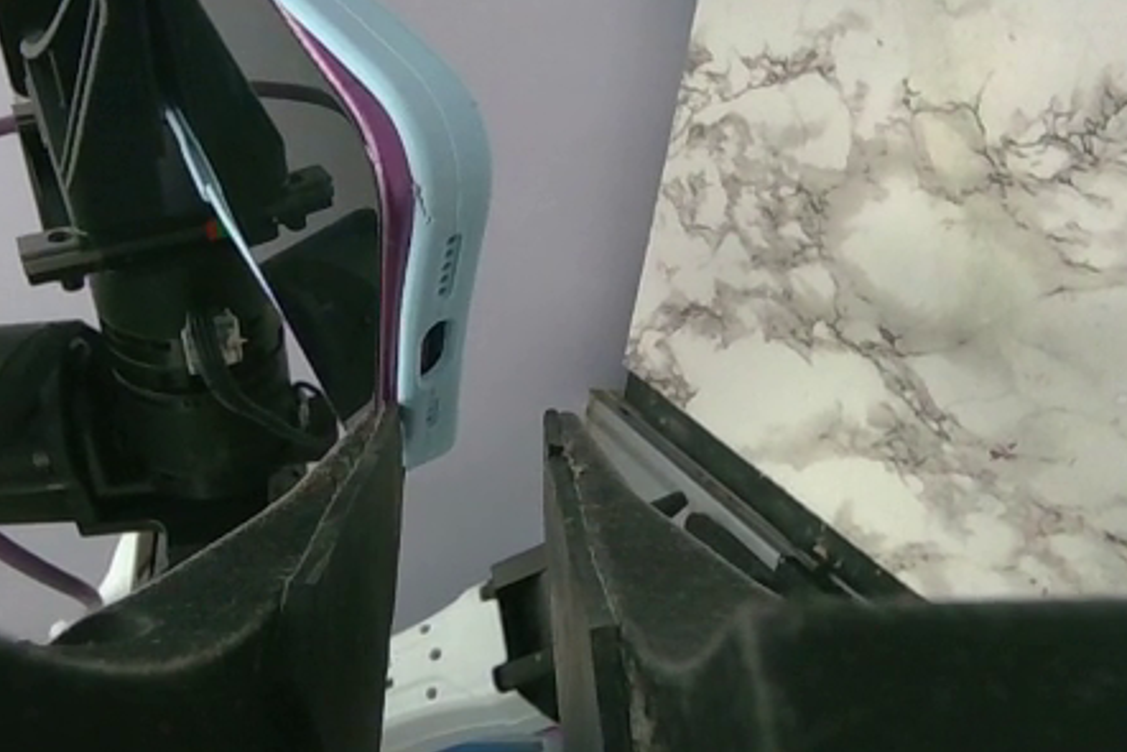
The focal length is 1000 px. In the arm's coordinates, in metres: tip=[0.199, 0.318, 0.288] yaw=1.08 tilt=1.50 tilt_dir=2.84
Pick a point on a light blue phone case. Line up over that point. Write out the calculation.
Light blue phone case: pixel (409, 80)
Where the gripper would land: right of the image
Error right in the image ≈ 0.039 m (as if seen from straight overhead; perspective puts the point's pixel left of the landing spot)
Error up in the image ≈ 0.030 m
Image right, in the arm's axes = (cos(yaw), sin(yaw)) = (cos(1.08), sin(1.08)) = (0.471, 0.882)
Image up, in the arm's axes = (-sin(yaw), cos(yaw)) = (-0.882, 0.471)
Move = error right · image right + error up · image up = 0.039 · (0.471, 0.882) + 0.030 · (-0.882, 0.471) = (-0.008, 0.049) m
Target = tip + move = (0.199, 0.318) + (-0.008, 0.049) = (0.191, 0.367) m
Distance to move = √((-0.008)² + 0.049²) = 0.050 m
Lined up before the move (within 0.02 m)? 0.050 ≥ 0.02, so no
